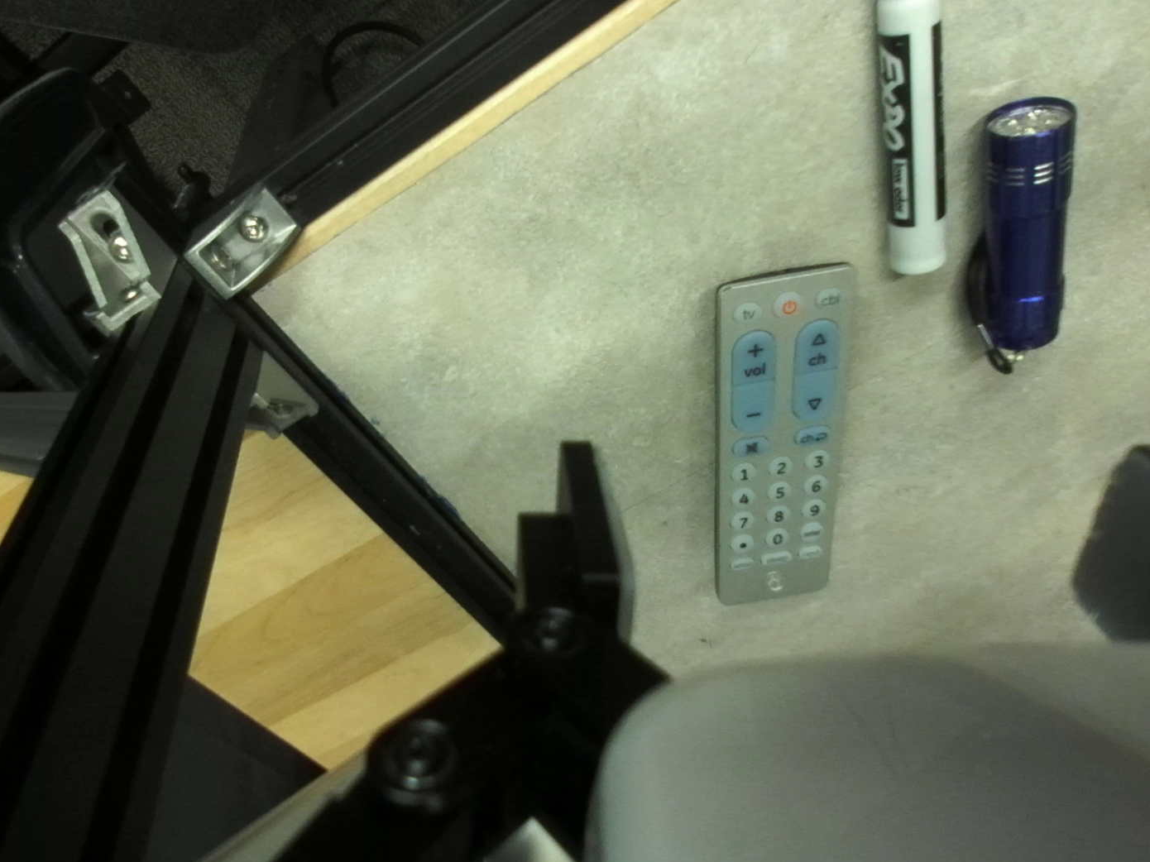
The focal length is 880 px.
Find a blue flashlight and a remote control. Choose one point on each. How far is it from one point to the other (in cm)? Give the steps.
Blue flashlight: pixel (1014, 268), depth ≈ 30.6 cm
Remote control: pixel (783, 308), depth ≈ 30.8 cm
Difference across the image ≈ 8.1 cm
Depth difference = 30.8 - 30.6 = 0.2 cm
Distance = sqrt(difference across the image^2 + depth difference^2) = sqrt(8.1^2 + 0.2^2) = 8.1 cm
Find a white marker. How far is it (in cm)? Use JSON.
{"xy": [921, 172], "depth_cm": 28.4}
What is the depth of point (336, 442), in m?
0.326
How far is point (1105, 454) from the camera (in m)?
0.392
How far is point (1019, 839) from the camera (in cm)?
6.5
